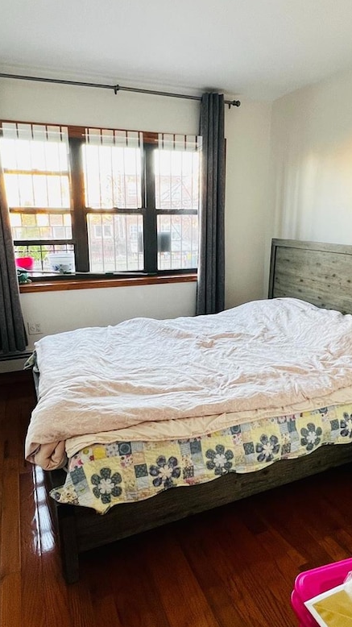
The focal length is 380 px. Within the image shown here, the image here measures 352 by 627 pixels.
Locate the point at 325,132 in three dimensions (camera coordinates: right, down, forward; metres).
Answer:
(1.21, -1.46, 3.01)

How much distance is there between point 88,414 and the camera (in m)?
1.58

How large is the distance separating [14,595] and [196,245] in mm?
3019

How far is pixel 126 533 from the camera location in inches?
62.8

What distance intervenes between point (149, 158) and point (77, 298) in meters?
1.44

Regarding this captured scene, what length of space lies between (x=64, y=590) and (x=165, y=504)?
19.5 inches

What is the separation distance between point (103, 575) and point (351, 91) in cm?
336

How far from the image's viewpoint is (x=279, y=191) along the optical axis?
3659 mm

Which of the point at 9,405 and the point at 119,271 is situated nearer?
the point at 9,405

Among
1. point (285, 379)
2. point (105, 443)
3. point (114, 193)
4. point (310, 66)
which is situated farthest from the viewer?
point (114, 193)

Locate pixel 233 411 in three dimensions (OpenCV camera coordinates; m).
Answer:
(0.27, 0.44, 1.73)

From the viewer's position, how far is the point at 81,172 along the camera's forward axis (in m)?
3.33

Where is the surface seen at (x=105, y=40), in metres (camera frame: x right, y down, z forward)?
(-0.45, -1.76, 2.45)

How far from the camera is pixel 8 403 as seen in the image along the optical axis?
307 centimetres

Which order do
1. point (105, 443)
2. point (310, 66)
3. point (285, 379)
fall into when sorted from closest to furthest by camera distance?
point (105, 443), point (285, 379), point (310, 66)

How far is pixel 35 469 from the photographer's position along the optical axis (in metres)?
2.30

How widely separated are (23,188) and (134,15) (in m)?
1.61

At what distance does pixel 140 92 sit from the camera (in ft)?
10.7

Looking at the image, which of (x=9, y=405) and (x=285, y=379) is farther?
(x=9, y=405)

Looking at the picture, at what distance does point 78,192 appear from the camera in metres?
3.36

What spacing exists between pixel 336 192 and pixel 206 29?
1495 millimetres

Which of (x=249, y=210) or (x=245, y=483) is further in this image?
(x=249, y=210)

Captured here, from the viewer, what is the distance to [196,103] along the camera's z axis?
349cm
